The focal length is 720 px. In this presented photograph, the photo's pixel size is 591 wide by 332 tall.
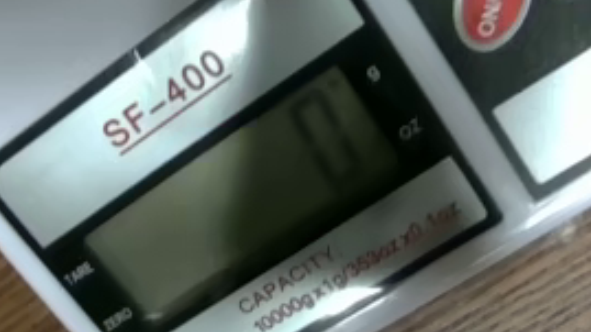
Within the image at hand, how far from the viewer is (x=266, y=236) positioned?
11.9cm

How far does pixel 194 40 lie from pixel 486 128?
0.156 feet

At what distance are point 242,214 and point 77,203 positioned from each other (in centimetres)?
2.8

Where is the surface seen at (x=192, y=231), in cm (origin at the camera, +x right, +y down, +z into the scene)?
(-1.7, 1.1, 11.9)

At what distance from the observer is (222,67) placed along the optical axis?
11.2 centimetres

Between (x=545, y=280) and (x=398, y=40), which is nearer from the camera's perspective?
(x=398, y=40)

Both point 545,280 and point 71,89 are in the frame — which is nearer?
point 71,89

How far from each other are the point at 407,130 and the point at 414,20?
0.055 feet

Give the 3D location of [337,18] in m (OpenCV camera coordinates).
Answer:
(0.006, -0.022, 0.110)

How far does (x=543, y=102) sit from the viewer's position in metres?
0.112

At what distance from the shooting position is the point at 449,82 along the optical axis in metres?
0.112

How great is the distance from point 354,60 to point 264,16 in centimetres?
1.5

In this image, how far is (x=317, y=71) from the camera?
0.366 feet

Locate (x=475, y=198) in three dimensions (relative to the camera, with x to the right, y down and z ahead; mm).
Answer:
(29, 5, 116)

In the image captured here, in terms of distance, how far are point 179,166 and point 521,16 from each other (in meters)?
0.058

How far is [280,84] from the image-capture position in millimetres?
112

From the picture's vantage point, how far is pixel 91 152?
11.6 cm

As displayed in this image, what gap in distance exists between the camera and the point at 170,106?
113 millimetres

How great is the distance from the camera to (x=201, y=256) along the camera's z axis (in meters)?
0.120
